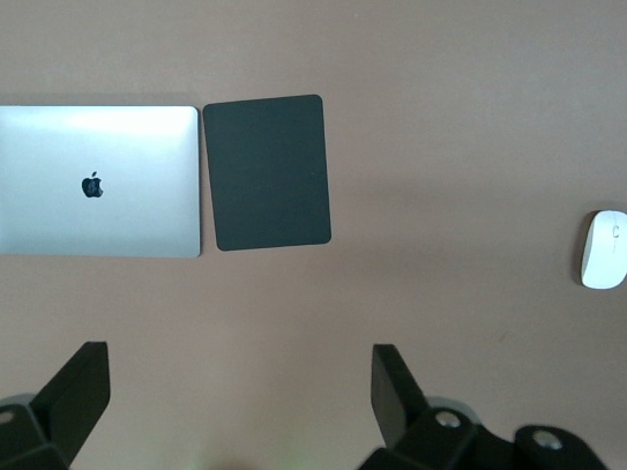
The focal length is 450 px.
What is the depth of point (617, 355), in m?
0.658
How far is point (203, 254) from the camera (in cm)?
64.6
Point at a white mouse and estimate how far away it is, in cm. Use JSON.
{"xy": [609, 245], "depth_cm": 60.7}
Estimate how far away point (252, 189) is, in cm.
62.9
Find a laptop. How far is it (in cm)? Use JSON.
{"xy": [88, 180], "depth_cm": 62.4}
